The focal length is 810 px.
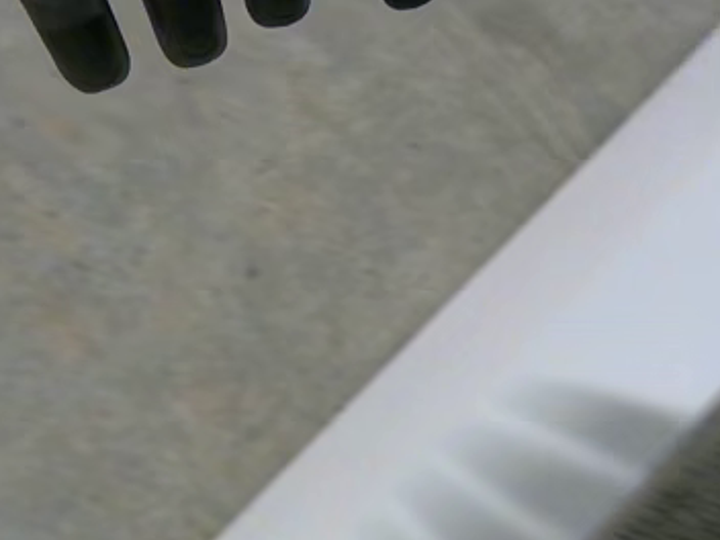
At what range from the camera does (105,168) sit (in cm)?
47.3

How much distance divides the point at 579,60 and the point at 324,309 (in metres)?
0.241

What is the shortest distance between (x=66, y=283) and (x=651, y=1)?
0.425 metres

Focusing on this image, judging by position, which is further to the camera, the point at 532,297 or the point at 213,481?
the point at 213,481

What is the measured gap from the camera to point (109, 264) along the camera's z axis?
0.473 m

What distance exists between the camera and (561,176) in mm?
530

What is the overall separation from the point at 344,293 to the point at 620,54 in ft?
0.829

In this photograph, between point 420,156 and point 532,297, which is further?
point 420,156

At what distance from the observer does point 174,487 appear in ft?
1.575

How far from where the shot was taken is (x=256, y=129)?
0.491m

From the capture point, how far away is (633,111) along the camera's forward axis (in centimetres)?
54.1

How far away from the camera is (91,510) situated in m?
0.471

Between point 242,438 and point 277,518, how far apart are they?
0.072 m

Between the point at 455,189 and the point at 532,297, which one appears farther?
the point at 455,189

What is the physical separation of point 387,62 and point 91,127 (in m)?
0.182

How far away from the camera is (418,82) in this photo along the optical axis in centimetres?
51.1

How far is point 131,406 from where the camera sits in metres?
0.476

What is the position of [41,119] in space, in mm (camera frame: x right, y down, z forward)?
(-179, -85, 467)

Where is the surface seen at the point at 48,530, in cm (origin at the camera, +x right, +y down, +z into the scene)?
(-17.5, 14.7, 46.6)

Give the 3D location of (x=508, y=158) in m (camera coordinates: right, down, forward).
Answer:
(0.098, -0.073, 0.523)

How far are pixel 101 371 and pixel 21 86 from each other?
16.7 centimetres
